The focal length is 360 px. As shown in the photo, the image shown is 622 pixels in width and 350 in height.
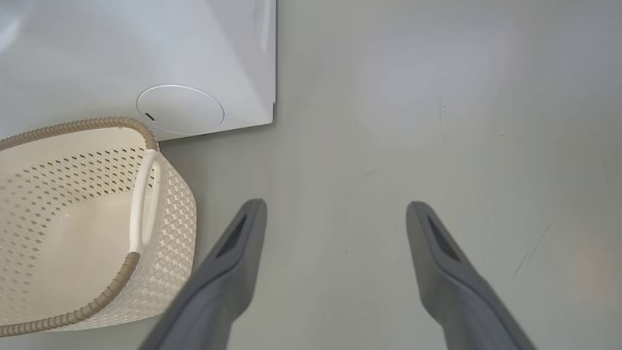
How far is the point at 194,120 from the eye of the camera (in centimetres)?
48.8

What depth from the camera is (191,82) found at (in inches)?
16.50

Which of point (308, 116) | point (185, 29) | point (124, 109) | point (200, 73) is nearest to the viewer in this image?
point (185, 29)

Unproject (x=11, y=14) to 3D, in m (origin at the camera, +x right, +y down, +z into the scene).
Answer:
(-0.286, -0.154, 0.330)

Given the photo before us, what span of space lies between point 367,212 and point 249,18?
28.2 centimetres

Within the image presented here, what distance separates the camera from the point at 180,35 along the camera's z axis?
354 millimetres

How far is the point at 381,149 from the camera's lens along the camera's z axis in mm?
469

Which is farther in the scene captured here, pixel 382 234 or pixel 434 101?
pixel 434 101

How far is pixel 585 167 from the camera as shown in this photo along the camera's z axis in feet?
1.32

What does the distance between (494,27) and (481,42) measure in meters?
0.04

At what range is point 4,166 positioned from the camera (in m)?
0.45

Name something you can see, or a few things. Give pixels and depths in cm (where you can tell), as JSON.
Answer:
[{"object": "floor", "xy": [512, 110], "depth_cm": 45.4}, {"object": "basket", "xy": [29, 326]}, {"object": "washing machine", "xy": [151, 1], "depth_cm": 31.7}]

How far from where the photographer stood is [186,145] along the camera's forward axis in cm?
54.0

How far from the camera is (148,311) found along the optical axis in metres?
0.40

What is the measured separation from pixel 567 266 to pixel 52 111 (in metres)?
0.63

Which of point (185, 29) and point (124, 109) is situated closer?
point (185, 29)

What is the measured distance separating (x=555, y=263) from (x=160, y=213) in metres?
0.41

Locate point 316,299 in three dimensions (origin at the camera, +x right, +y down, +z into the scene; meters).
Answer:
(0.007, 0.139, 0.406)
